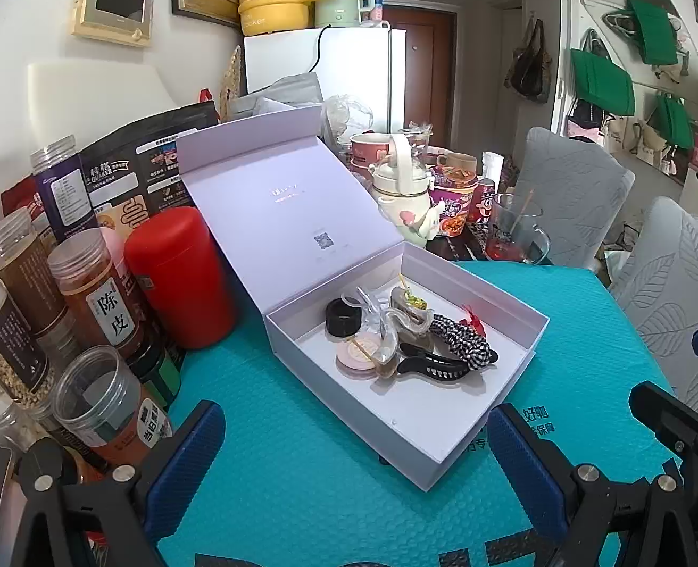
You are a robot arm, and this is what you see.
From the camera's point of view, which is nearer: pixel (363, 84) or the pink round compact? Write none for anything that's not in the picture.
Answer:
The pink round compact is the nearer one.
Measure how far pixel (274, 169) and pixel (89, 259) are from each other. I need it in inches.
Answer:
Around 10.7 in.
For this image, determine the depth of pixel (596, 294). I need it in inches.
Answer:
Around 16.1 in.
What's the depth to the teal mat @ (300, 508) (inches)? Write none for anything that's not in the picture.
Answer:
I'd estimate 8.6 in.
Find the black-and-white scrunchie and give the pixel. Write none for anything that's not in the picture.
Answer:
(463, 341)
